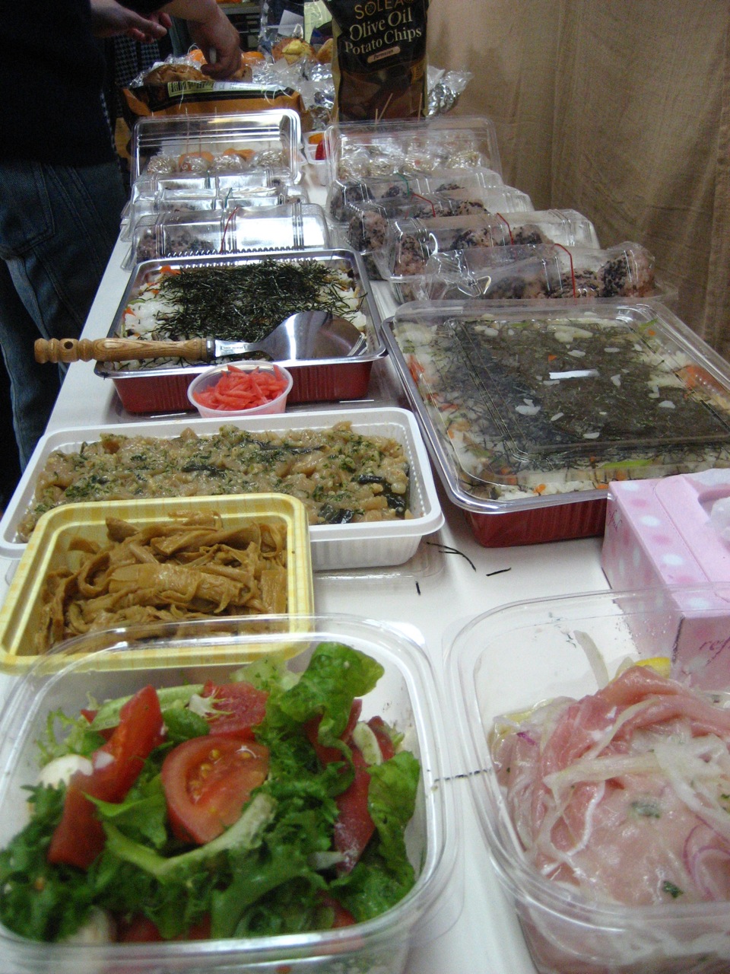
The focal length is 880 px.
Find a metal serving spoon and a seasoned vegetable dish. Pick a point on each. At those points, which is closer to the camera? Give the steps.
Metal serving spoon: at (277, 343), depth ≈ 58.7 cm
Seasoned vegetable dish: at (235, 469), depth ≈ 49.3 cm
Compare the depths: 49.3 < 58.7
Closer to the camera: seasoned vegetable dish
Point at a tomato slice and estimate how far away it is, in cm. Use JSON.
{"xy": [106, 780], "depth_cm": 31.1}
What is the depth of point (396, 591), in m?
0.45
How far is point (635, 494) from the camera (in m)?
0.43
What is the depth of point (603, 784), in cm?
33.2
